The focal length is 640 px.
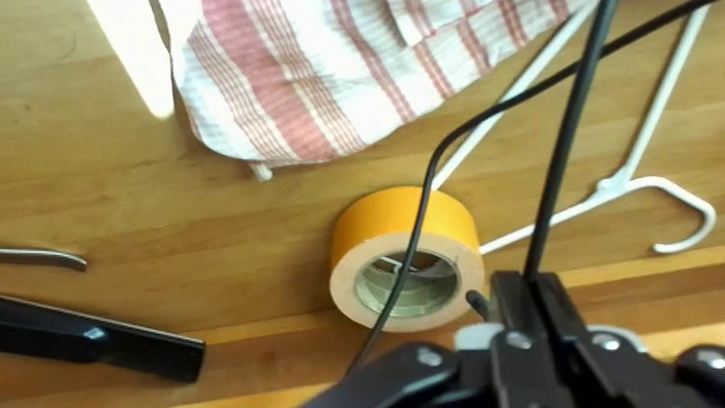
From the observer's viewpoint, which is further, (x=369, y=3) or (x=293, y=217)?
(x=293, y=217)

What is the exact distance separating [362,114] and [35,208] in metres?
0.265

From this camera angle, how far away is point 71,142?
0.456 metres

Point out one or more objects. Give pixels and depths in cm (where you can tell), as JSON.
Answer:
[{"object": "tape", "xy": [375, 225], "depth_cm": 45.8}, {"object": "cable", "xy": [579, 98]}, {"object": "striped towel", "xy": [331, 47], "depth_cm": 36.6}, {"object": "hanger", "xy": [614, 187]}]

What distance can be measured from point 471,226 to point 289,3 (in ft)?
0.749

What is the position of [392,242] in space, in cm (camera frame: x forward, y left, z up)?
(45.2, -2.2, -2.8)

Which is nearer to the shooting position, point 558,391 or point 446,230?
point 558,391

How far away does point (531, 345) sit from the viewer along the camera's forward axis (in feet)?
0.407

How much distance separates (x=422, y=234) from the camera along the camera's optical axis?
0.447 metres

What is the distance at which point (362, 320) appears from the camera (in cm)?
51.2

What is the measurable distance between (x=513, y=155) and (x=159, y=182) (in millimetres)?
261

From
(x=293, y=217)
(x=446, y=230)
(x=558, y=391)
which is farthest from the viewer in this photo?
(x=293, y=217)

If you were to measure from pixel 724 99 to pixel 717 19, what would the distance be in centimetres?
6.6

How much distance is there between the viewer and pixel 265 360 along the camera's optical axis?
1.942 feet

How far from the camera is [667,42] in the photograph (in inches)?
15.95

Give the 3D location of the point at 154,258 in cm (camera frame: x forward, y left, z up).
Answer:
(53.6, 17.0, -4.5)

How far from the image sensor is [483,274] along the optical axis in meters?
0.477

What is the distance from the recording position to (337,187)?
486mm
